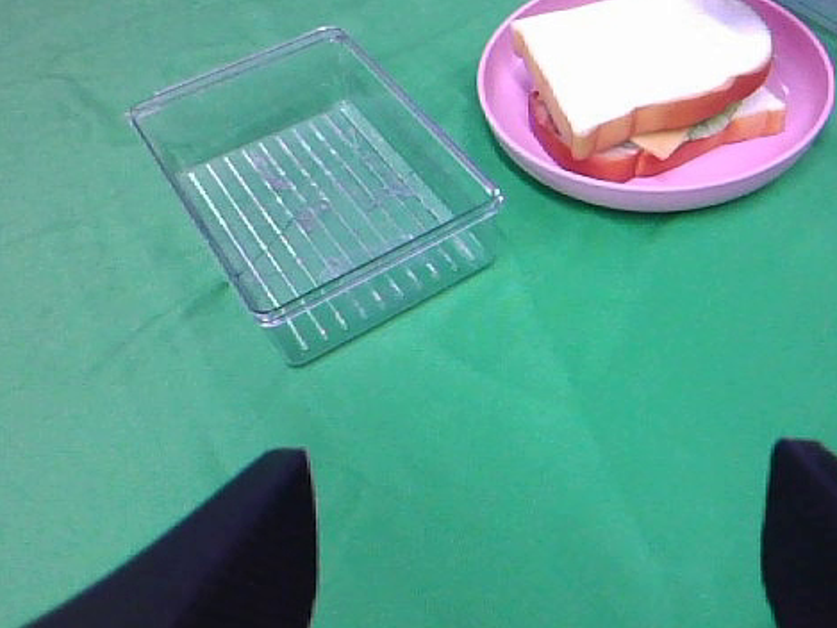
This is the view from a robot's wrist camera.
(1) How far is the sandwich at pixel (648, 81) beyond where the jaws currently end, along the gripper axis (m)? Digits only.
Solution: 0.39
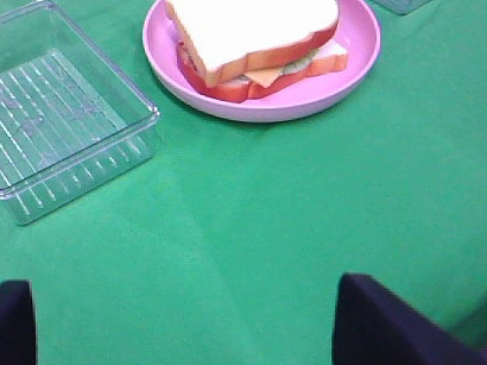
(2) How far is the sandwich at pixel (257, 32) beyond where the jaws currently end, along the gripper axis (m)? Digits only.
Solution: 0.39
